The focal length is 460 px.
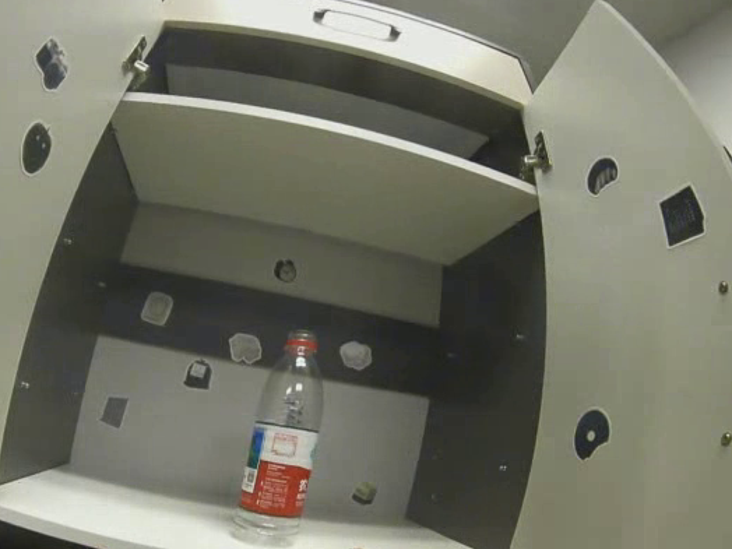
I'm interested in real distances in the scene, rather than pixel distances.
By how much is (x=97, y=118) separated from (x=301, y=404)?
1.123ft

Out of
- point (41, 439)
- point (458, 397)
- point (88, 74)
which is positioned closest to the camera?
point (88, 74)

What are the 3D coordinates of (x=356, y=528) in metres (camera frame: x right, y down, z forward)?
(0.008, 0.334, 0.450)

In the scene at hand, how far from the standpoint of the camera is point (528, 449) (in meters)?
0.384

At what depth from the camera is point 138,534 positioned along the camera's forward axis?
25.4cm

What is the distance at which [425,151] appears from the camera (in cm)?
44.8

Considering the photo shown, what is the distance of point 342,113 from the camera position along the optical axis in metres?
0.602

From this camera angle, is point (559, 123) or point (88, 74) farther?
point (559, 123)

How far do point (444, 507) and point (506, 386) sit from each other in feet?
0.635

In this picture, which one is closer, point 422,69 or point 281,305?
point 422,69

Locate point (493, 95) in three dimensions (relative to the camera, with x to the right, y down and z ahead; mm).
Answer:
(174, -255, 509)

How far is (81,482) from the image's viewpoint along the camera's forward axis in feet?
1.190

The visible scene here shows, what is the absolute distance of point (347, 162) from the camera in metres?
0.474

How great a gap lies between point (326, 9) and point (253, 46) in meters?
0.107

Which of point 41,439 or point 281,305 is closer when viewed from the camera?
point 41,439

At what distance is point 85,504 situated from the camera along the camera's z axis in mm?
287

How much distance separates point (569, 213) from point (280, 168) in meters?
0.318

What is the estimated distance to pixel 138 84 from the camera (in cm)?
38.8

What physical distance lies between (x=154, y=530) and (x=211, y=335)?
12.71 inches

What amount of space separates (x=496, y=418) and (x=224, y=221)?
18.50 inches

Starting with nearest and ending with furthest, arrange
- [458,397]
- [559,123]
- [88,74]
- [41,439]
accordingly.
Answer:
[88,74]
[41,439]
[559,123]
[458,397]

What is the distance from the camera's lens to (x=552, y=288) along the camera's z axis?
423 millimetres

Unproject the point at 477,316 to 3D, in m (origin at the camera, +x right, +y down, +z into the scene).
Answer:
(0.148, 0.057, 0.576)
